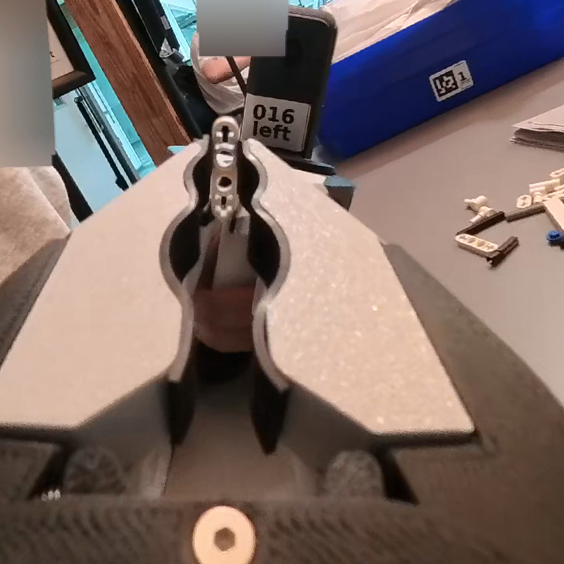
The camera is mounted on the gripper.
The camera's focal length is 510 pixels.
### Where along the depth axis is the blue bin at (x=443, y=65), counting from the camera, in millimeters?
It's about 523 millimeters away.

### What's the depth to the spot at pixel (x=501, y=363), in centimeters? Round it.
Looks like 8 centimeters.

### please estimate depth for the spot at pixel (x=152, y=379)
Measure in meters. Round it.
Depth: 0.07 meters.

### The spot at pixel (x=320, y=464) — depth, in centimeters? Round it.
8 centimeters.

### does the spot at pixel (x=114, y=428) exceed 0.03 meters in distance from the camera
Yep

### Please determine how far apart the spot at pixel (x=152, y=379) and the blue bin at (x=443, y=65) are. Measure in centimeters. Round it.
The distance is about 54 centimeters.

